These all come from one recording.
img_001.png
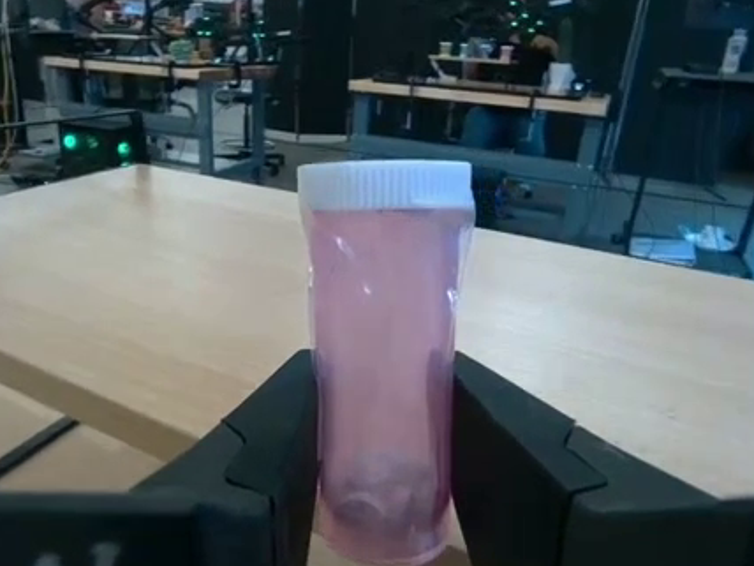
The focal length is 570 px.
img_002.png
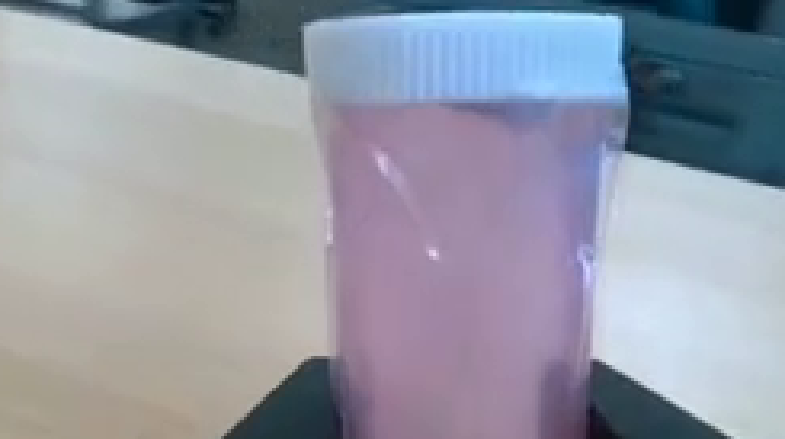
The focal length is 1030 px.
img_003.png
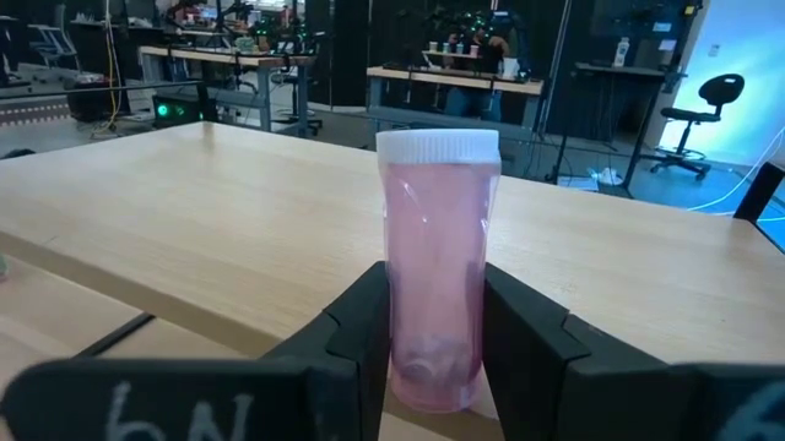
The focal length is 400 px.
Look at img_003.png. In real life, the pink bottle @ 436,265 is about 0.061 m long.
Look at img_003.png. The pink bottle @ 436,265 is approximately 0.021 m in width.
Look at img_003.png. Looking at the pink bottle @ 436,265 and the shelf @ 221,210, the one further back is the shelf.
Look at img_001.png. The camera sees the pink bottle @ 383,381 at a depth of 0.084 m.
